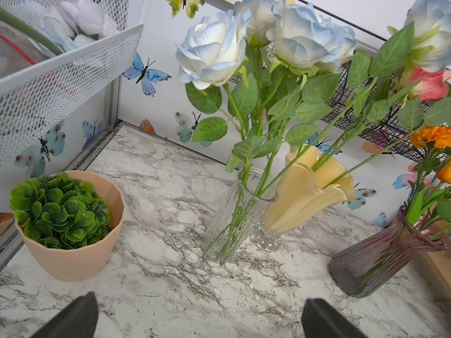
Calculate the tool-frame translation, excluding approach, that aligns the gripper with the broad green leaf at (210, 130). Report lengths in millimetres. Roughly is fine. Return JSON. Use signs: + is right and up.

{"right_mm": 16, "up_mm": 9}

would 100 mm of forward travel leave the gripper short of the yellow vase
Return JSON.

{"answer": true}

Measure the sideways offset of the tan pot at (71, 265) from the jaws. Report lengths in millimetres. Roughly is fine. Return JSON. Count right as positive.

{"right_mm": -176}

